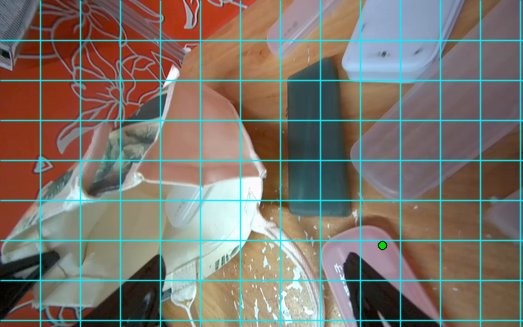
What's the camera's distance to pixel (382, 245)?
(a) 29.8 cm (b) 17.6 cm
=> (b) 17.6 cm
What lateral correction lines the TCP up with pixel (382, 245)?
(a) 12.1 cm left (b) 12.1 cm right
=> (b) 12.1 cm right
